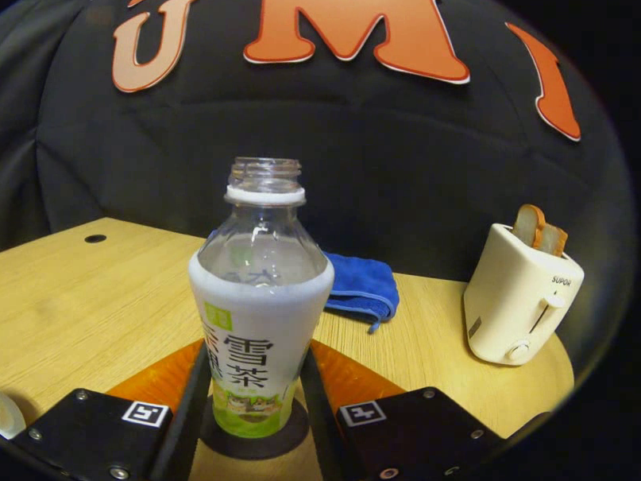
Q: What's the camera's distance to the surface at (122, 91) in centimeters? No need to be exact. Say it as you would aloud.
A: thirty-six centimetres
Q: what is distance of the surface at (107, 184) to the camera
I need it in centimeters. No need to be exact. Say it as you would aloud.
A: forty-seven centimetres
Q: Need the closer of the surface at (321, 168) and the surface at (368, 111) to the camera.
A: the surface at (368, 111)
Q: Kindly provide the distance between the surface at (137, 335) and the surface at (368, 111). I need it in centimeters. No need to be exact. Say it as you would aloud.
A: forty-four centimetres
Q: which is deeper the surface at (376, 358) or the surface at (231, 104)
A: the surface at (231, 104)
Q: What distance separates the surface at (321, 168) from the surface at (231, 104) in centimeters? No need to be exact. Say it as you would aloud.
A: twenty centimetres
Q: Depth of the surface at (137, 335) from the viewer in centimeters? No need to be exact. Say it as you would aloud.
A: twenty-one centimetres
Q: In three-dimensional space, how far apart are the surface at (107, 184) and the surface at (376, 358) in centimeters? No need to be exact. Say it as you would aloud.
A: seventy-two centimetres
